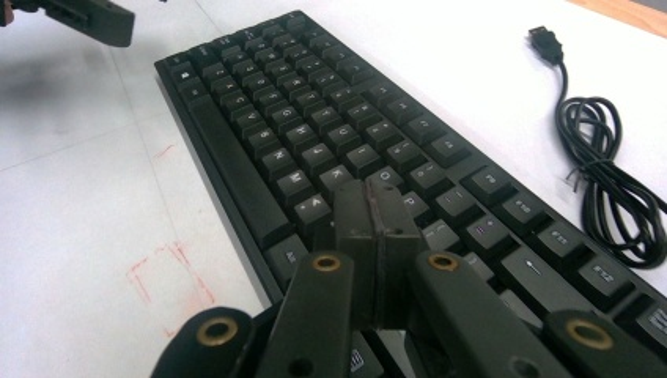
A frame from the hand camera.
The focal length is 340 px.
Check whether the distance from the camera to the faint red square seen at x=169, y=287 exceeds 5 inches. (yes/no) Yes
Check whether the distance from the camera to the key rows seen at x=315, y=118 exceeds 5 inches. (yes/no) Yes
Check whether the distance from the camera to point x=58, y=131 exceeds 6 inches. (yes/no) Yes
Check whether the distance from the camera to point x=636, y=216 exceeds 10 inches. (yes/no) No
